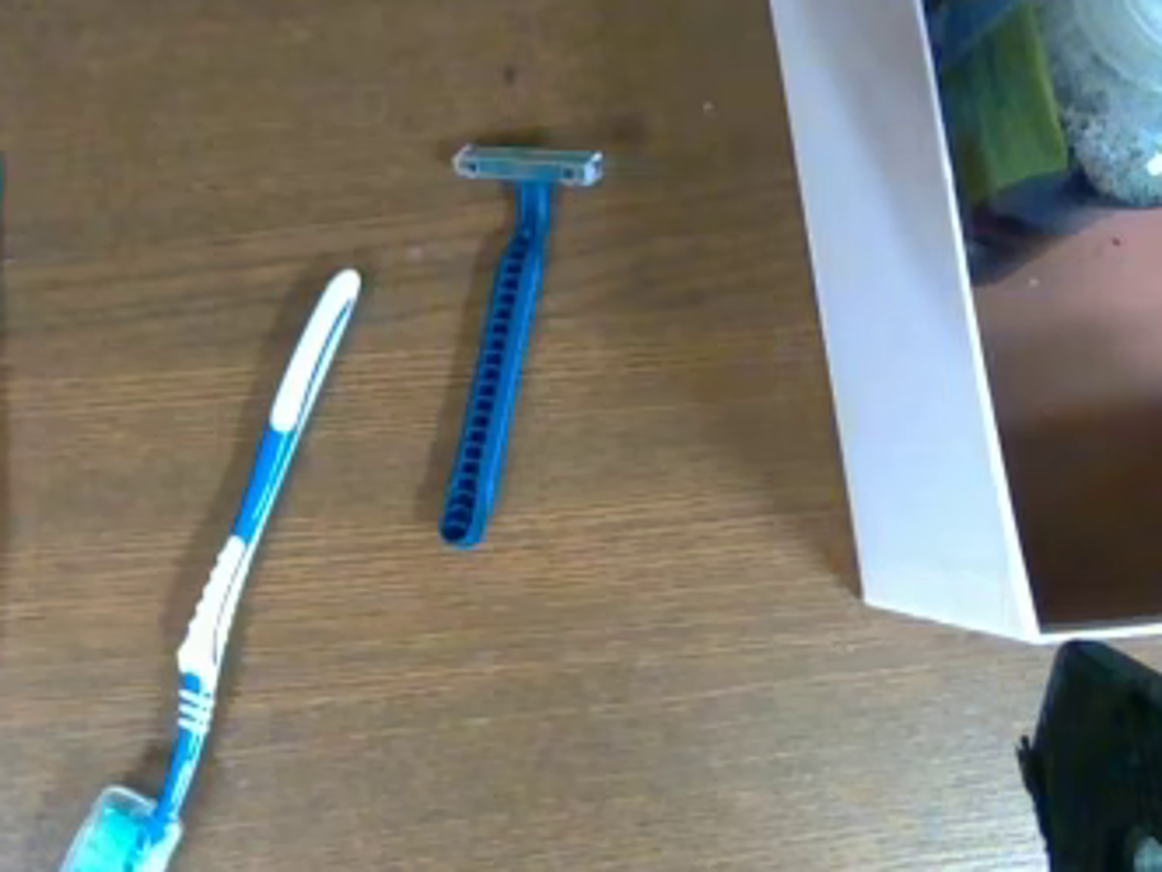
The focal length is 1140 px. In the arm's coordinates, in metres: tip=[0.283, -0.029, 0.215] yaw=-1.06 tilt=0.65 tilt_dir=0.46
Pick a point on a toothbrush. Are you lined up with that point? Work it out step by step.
Toothbrush: pixel (131, 831)
Going straight down, the gripper lands at: (462, 587)
Gap right in the image ≈ -0.084 m
Gap up in the image ≈ -0.062 m
Image right, in the arm's axes = (cos(yaw), sin(yaw)) = (cos(-1.06), sin(-1.06)) = (0.489, -0.872)
Image up, in the arm's axes = (-sin(yaw), cos(yaw)) = (0.872, 0.489)
Move = gap right × image right + gap up × image up = -0.084 × (0.489, -0.872) + (-0.062) × (0.872, 0.489) = (-0.095, 0.043) m
New position = tip + move = (0.283, -0.029) + (-0.095, 0.043) = (0.188, 0.014) m
Length of the move = √((-0.095)² + 0.043²) = 0.104 m
Lined up (within 0.02 m)? 0.104 ≥ 0.02, so no
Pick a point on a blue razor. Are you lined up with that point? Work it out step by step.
Blue razor: pixel (537, 169)
Going straight down, the gripper lands at: (462, 587)
Gap right in the image ≈ 0.020 m
Gap up in the image ≈ 0.117 m
Image right, in the arm's axes = (cos(yaw), sin(yaw)) = (cos(-1.06), sin(-1.06)) = (0.489, -0.872)
Image up, in the arm's axes = (-sin(yaw), cos(yaw)) = (0.872, 0.489)
Move = gap right × image right + gap up × image up = 0.020 × (0.489, -0.872) + 0.117 × (0.872, 0.489) = (0.112, 0.040) m
New position = tip + move = (0.283, -0.029) + (0.112, 0.040) = (0.395, 0.011) m
Length of the move = √(0.112² + 0.040²) = 0.119 m
Lined up (within 0.02 m)? 0.119 ≥ 0.02, so no
